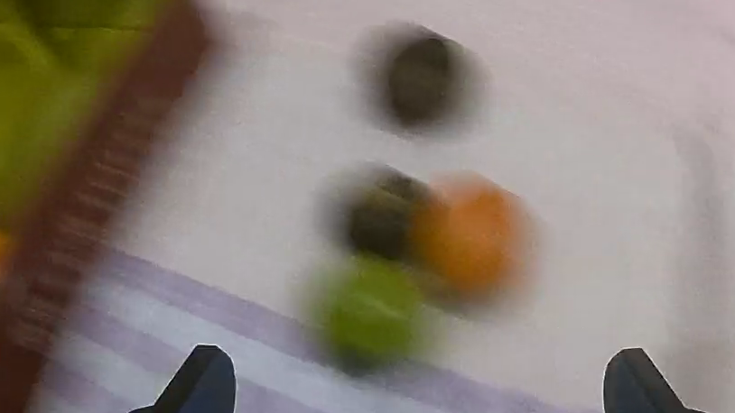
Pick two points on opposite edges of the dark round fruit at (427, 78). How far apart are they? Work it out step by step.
Physical size: about 3.2 cm
Endpoints: (383, 76), (462, 81)
Apparent size = sqrt((462 - 383)^2 + (81 - 76)^2) = 79 px
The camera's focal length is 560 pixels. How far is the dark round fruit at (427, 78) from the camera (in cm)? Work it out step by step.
Depth = focal length * physical size / apparent size = 560 * 3.2 / 79 = 22.7 cm
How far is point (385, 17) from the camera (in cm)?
25.6
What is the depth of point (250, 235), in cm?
20.1
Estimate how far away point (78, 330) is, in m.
0.18
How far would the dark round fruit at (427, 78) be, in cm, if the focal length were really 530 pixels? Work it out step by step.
Depth = focal length * physical size / apparent size = 530 * 3.2 / 79 = 21.5 cm
